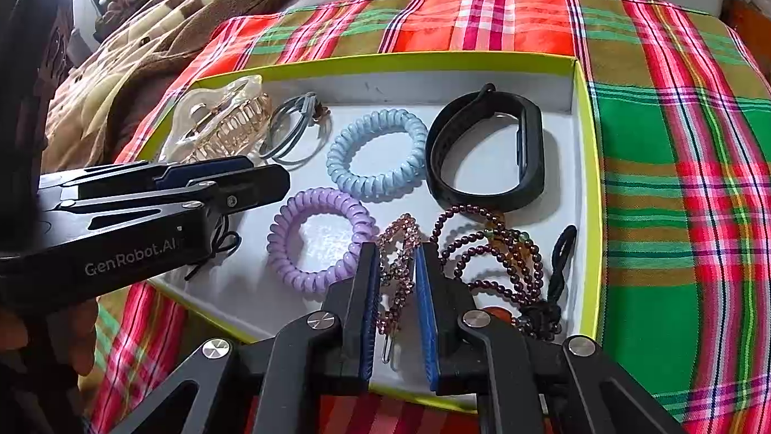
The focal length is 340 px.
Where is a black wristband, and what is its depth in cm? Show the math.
Position in the image: (469, 109)
Endpoints: (425, 148), (543, 148)
Span in the image = 543 - 425 = 118 px
Real span ~ 5.2 cm
Distance = focal length * real span / span in the image = 340 * 5.2 / 118 = 15.0 cm
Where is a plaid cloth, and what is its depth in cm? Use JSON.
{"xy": [682, 89], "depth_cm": 14.9}
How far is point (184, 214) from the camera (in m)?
0.090
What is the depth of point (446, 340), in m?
0.071
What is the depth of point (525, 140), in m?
0.140
